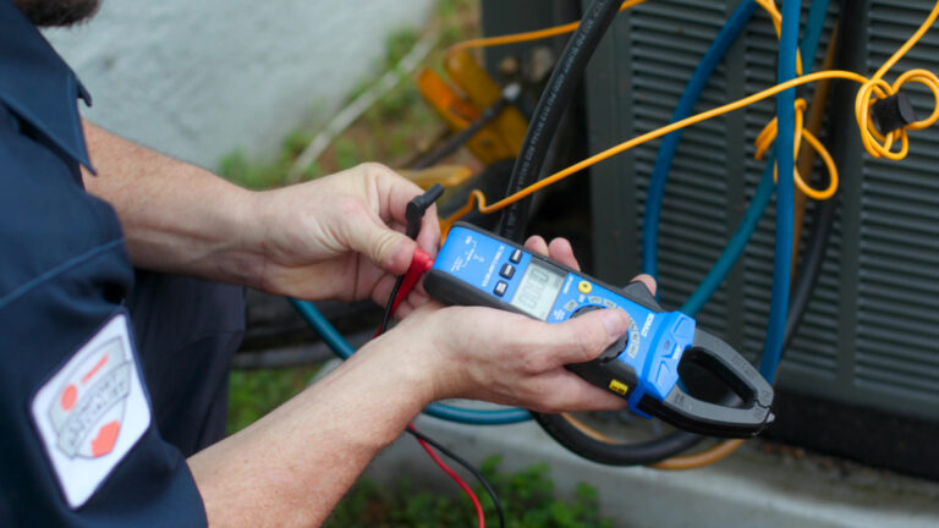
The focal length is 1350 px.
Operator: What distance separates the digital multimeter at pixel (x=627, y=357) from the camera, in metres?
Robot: Approximately 0.757 metres.
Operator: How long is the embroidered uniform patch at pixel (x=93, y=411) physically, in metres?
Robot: I'd guess 0.097 metres.
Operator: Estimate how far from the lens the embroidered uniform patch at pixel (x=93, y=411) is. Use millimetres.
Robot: About 662 millimetres.
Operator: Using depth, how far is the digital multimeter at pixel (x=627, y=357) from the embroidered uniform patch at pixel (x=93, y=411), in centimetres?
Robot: I get 29.1 centimetres.
